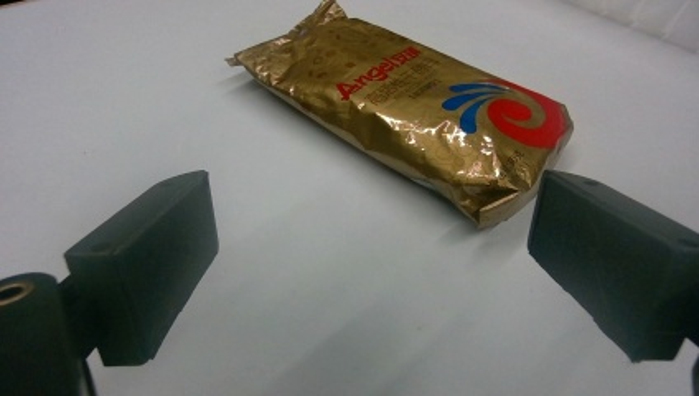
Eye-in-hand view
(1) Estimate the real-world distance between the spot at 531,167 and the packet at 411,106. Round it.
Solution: Approx. 6 centimeters.
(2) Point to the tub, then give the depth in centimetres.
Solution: Not visible.
